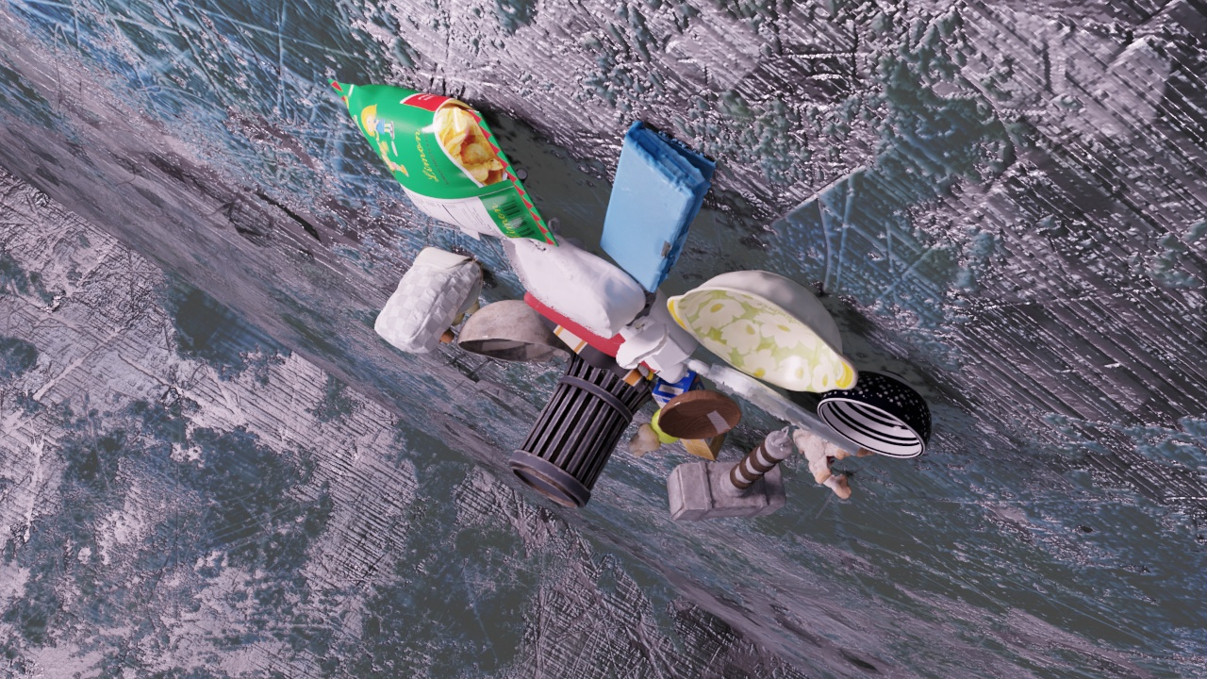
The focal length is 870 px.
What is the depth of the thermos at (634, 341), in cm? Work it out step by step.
Edge pixels: (524, 295), (697, 346)
Actual size across the line of sight ≈ 24.2 cm
Size in the image = sqrt((697 - 524)^2 + (346 - 295)^2) = 180 px
Distance from the camera = focal length * actual size / size in the image = 870 * 24.2 / 180 = 117.0 cm
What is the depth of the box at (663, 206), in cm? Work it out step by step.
Edge pixels: (676, 140), (620, 267)
Actual size across the line of sight ≈ 14.2 cm
Size in the image = sqrt((676 - 620)^2 + (267 - 140)^2) = 139 px
Distance from the camera = focal length * actual size / size in the image = 870 * 14.2 / 139 = 88.9 cm
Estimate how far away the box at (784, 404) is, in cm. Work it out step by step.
Edge pixels: (688, 361), (866, 452)
Actual size across the line of sight ≈ 25.2 cm
Size in the image = sqrt((866 - 688)^2 + (452 - 361)^2) = 200 px
Distance from the camera = focal length * actual size / size in the image = 870 * 25.2 / 200 = 109.6 cm
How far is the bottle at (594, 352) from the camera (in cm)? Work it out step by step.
Edge pixels: (538, 313), (651, 370)
Actual size across the line of sight ≈ 17.8 cm
Size in the image = sqrt((651 - 538)^2 + (370 - 313)^2) = 127 px
Distance from the camera = focal length * actual size / size in the image = 870 * 17.8 / 127 = 121.9 cm
